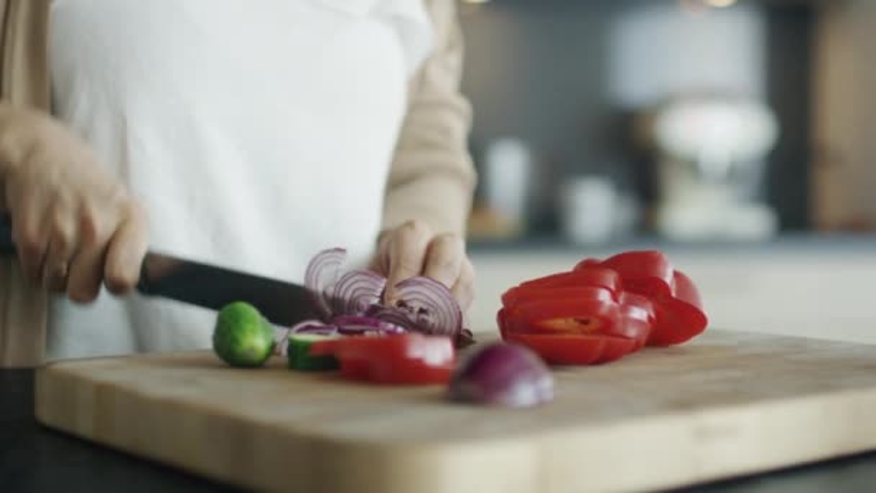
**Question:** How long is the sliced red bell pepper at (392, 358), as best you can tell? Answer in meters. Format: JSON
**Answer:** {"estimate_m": 0.11}

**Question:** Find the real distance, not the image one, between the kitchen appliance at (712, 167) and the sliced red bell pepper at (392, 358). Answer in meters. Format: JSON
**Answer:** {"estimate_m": 2.63}

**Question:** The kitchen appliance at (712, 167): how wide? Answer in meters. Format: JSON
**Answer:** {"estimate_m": 0.31}

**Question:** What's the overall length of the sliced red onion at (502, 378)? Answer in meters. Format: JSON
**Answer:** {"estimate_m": 0.07}

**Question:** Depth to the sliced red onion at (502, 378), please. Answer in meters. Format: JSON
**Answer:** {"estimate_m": 1.29}

